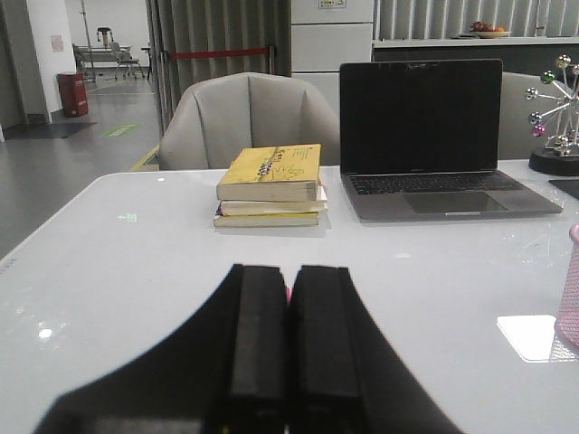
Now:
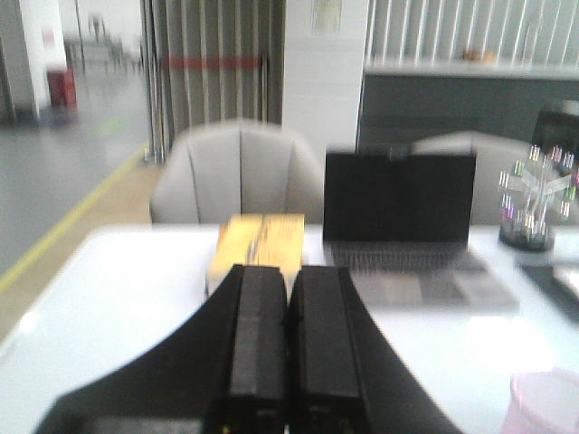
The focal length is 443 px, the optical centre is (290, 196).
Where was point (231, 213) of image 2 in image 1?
hidden
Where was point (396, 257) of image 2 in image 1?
[421, 179]
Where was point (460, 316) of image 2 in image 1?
[497, 222]
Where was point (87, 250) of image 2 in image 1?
[92, 187]
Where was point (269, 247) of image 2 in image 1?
[283, 164]
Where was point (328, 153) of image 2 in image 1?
[342, 70]
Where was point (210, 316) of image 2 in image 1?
on the gripper
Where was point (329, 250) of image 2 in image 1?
[349, 180]
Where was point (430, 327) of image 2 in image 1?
[464, 232]
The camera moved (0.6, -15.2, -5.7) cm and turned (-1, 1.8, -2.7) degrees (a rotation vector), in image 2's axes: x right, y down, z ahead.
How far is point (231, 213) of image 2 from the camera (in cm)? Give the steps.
In image 1: hidden, so can't triangulate
Depth ≈ 125.2 cm
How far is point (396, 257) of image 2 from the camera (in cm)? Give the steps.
In image 1: (421, 179)
Lens distortion: small
Without the rotation = (421, 179) rotated by (1, -1.8, 2.7) degrees = (407, 177)
Shift in y = 177 - 257 = -80 px
Pixels from centre = 177 - 196 = -19 px
Depth = (focal length * move down - pixels from centre * move ahead) / shift = (443 * (-15.2) - (-19) * (-5.7)) / (-80) = (-6733.6 - 108.3) / (-80) = -6841.9 / (-80) = 85.5 cm
